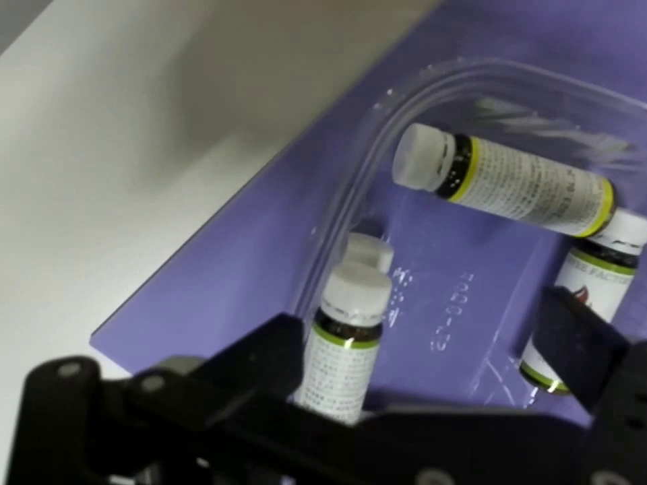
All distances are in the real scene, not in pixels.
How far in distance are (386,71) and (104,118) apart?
0.101 metres

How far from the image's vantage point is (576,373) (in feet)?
0.434

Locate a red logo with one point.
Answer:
(582, 295)

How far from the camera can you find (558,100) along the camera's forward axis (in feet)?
0.622

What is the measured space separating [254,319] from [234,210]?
0.048m

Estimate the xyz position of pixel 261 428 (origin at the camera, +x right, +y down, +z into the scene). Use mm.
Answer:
(-11, 32, 84)

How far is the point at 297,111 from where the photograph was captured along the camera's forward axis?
0.180 metres

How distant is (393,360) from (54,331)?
5.59 inches

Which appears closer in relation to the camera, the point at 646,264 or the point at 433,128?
the point at 433,128

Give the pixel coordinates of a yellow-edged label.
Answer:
(534, 185)

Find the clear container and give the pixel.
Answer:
[355,192]

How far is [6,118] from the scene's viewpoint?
168 mm

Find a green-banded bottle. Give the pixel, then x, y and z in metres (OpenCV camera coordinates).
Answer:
(342,366), at (0.007, 0.046, 0.184)

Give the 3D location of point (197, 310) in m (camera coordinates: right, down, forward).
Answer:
(-0.052, 0.028, 0.202)

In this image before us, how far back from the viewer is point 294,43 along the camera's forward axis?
0.172 meters

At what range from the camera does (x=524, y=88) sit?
0.612 ft

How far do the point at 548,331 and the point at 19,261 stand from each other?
0.187 metres

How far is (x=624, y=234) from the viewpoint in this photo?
7.66 inches

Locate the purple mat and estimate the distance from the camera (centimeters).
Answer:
[203,290], 19.9 centimeters

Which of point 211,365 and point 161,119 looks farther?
point 161,119

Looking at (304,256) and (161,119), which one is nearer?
(161,119)

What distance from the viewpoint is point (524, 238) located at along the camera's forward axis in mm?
207
